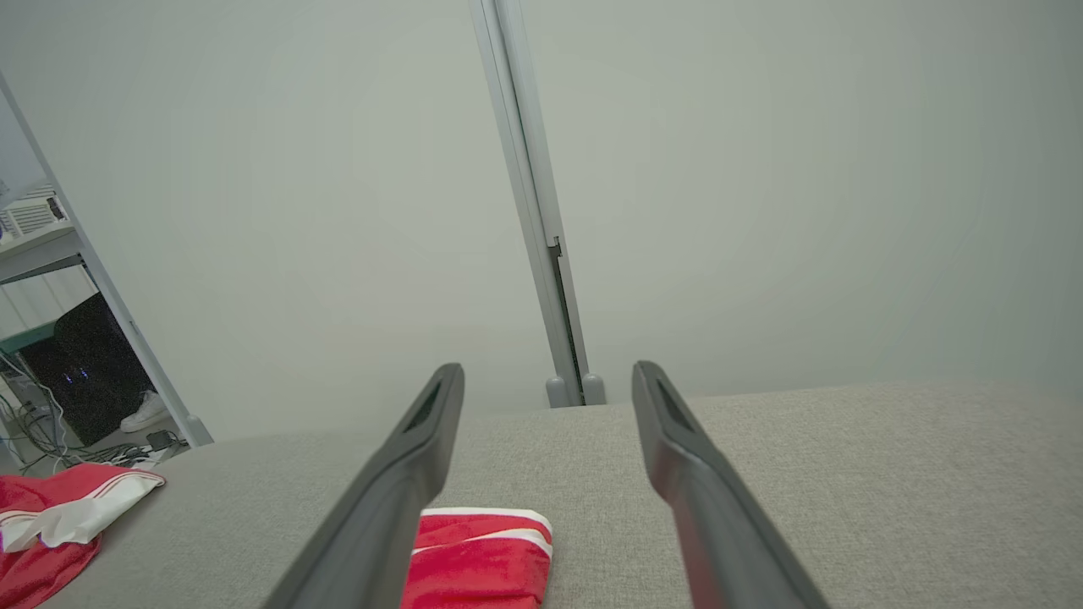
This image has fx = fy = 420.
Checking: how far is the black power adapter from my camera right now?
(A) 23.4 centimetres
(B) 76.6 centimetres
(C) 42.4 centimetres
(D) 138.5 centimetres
D
